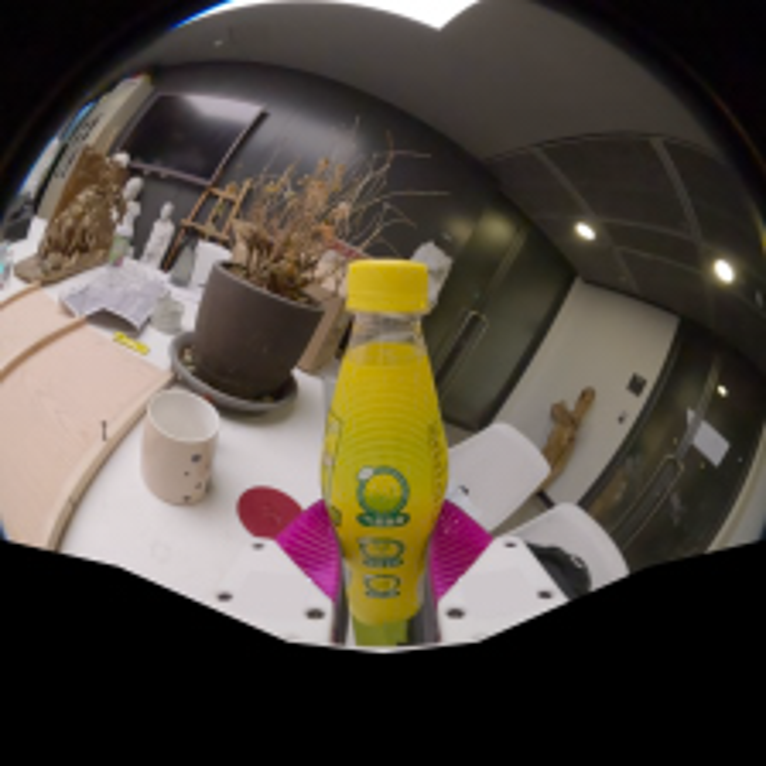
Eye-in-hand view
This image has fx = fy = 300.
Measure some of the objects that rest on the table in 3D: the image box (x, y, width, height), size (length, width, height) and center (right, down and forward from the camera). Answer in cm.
white speckled cup: [140, 390, 79, 116], [9.1, 8.4, 9.3], [-22.2, 7.2, 26.0] cm

